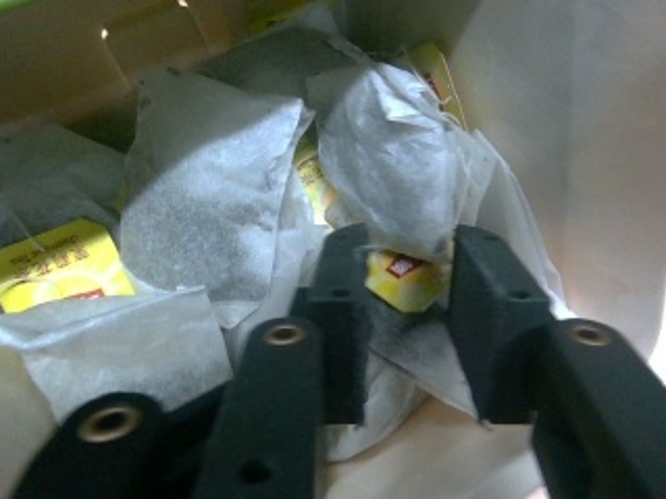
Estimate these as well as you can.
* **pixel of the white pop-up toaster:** Not found
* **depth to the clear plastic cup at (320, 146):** Not in view
* **camera-to-tea bag at (394, 165) distance:** 106 millimetres
